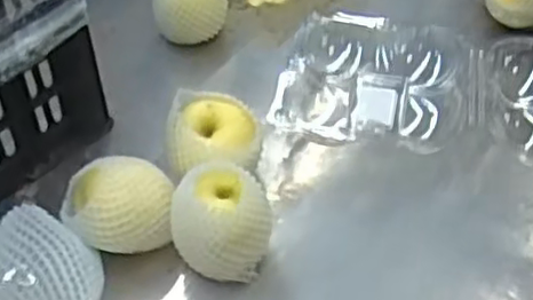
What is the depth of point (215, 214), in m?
0.614
